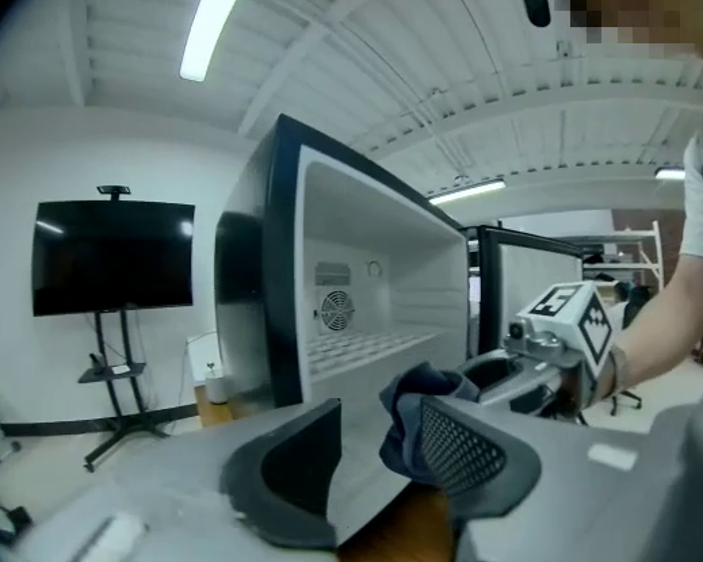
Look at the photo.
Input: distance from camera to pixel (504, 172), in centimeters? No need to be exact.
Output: 238
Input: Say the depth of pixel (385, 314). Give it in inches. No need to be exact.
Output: 20
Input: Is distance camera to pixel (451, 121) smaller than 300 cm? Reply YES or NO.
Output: YES.
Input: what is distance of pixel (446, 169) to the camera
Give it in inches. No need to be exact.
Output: 103
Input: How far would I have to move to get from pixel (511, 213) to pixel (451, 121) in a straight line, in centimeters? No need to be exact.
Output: 204
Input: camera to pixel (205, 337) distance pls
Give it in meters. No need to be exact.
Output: 1.36
